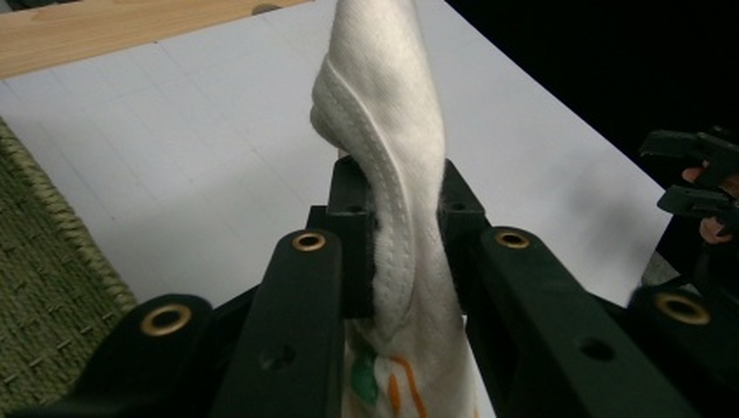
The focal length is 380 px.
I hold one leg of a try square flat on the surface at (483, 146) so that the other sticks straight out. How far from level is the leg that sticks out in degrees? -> Approx. 90°.
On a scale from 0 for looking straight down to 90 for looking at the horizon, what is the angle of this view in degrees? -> Approx. 35°.
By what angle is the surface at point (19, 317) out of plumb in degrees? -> Approx. 89°.
